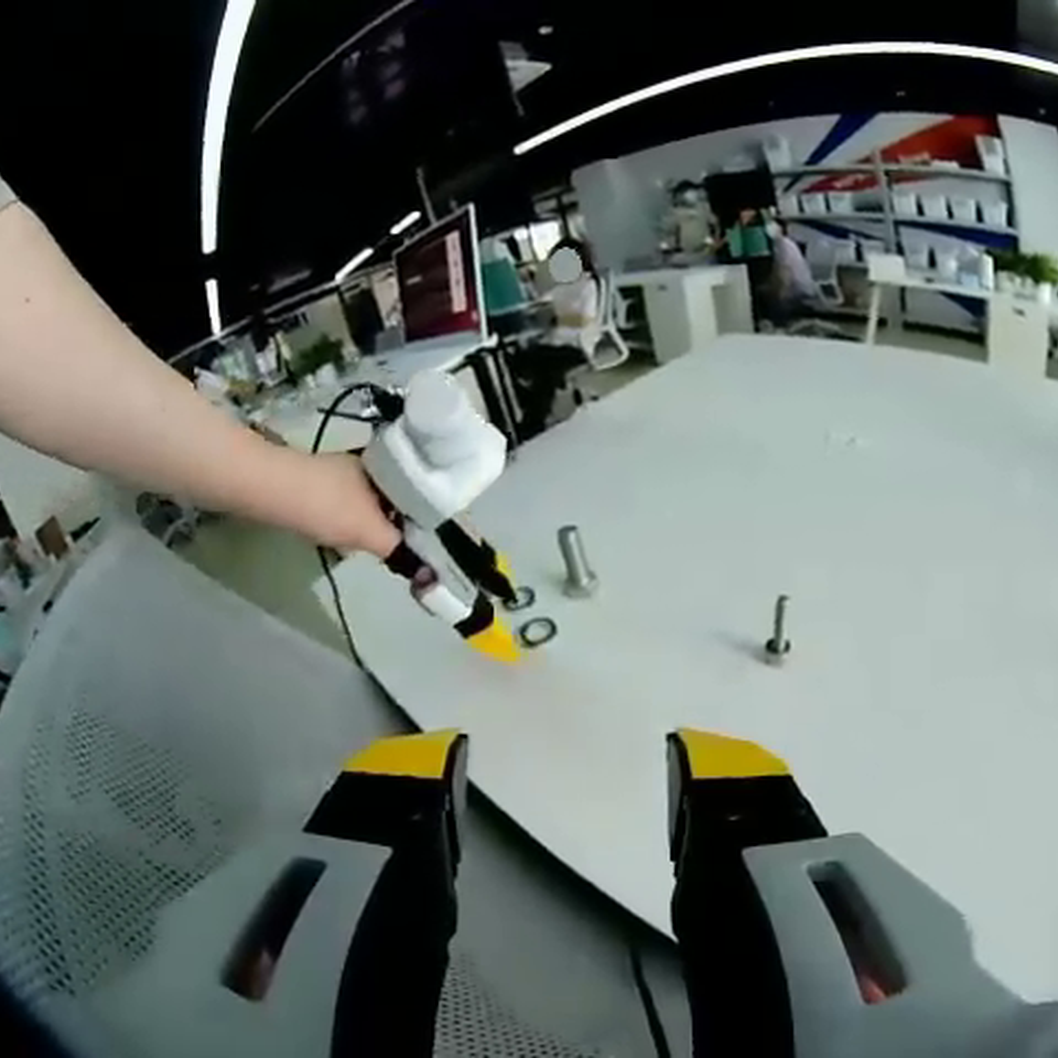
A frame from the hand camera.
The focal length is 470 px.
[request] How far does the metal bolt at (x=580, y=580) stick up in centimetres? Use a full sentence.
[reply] As it sits, the metal bolt at (x=580, y=580) is 6.0 cm tall.
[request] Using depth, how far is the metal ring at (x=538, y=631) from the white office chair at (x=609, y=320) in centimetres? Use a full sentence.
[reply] The direct distance between the metal ring at (x=538, y=631) and the white office chair at (x=609, y=320) works out to 273.0 cm.
